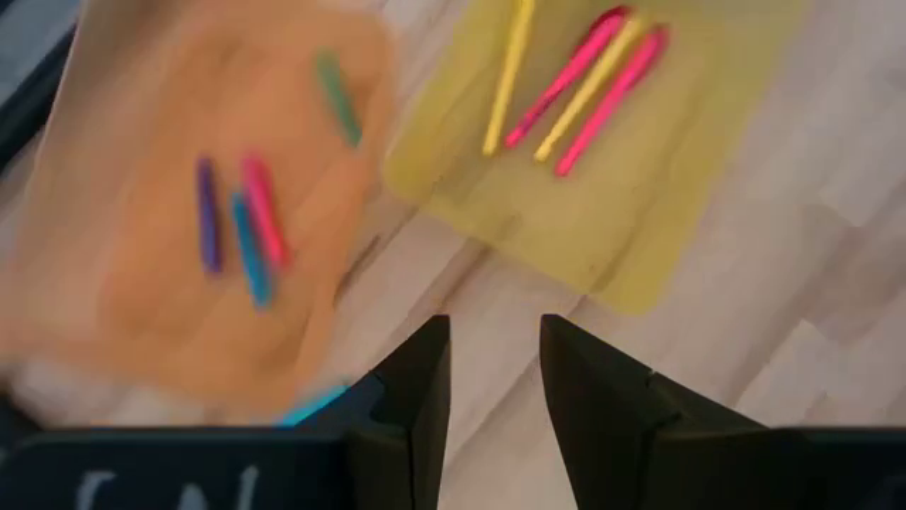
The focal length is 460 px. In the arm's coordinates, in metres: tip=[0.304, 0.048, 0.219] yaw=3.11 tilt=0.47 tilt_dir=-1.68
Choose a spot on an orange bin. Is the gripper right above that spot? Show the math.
Orange bin: pixel (149, 262)
Spot straight below the gripper: (460, 323)
Error right in the image ~ -0.229 m
Error up in the image ~ 0.046 m
Image right, in the arm's axes = (cos(yaw), sin(yaw)) = (cos(3.11), sin(3.11)) = (-1.000, 0.032)
Image up, in the arm's axes = (-sin(yaw), cos(yaw)) = (-0.032, -1.000)
Move = error right * image right + error up * image up = -0.229 * (-1.000, 0.032) + 0.046 * (-0.032, -1.000) = (0.228, -0.053) m
New position = tip + move = (0.304, 0.048) + (0.228, -0.053) = (0.532, -0.005) m
Distance to move = sqrt(0.228**2 + (-0.053)**2) = 0.234 m
Lined up (within 0.02 m)? 0.234 >= 0.02, so no
